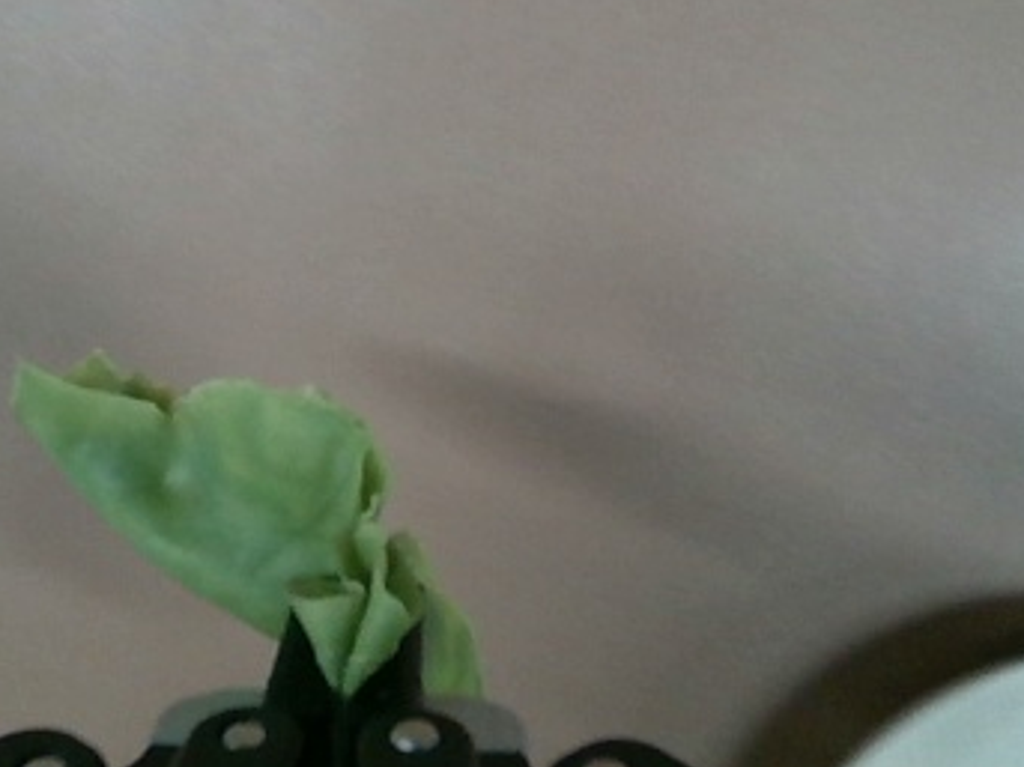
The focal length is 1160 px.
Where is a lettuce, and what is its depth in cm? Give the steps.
Pixel: (225, 487)
Endpoints: (79, 368), (470, 638)
Size in the image = sqrt((470 - 79)^2 + (638 - 368)^2) = 475 px
Actual size: about 6.5 cm
Distance = focal length * actual size / size in the image = 1160 * 6.5 / 475 = 15.9 cm
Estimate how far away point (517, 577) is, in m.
0.326
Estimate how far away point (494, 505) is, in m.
0.324
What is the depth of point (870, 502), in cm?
32.1
